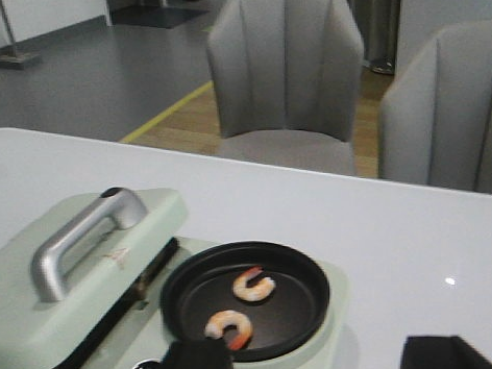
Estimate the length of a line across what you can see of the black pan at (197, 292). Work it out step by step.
Actual size ≈ 16.0 cm
Opposite edges: (161, 301), (328, 301)
Apparent size = 328 - 161 = 167 px
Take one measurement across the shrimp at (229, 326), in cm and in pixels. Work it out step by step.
Actual size ≈ 4.4 cm
Opposite edges: (210, 316), (249, 338)
Apparent size = √((249 - 210)² + (338 - 316)²) = 45 px
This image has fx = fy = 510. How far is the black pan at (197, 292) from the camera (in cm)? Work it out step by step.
Depth = focal length · actual size / apparent size = 510 · 16.0 / 167 = 48.9 cm
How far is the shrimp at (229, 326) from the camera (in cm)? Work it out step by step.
Depth = focal length · actual size / apparent size = 510 · 4.4 / 45 = 49.9 cm
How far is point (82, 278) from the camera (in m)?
0.430
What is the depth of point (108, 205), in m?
0.469
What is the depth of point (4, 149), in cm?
94.8
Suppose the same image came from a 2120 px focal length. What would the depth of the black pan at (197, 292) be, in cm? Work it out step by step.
Depth = focal length · actual size / apparent size = 2120 · 16.0 / 167 = 203.1 cm
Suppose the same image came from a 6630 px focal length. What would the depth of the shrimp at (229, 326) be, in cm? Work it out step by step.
Depth = focal length · actual size / apparent size = 6630 · 4.4 / 45 = 648.3 cm
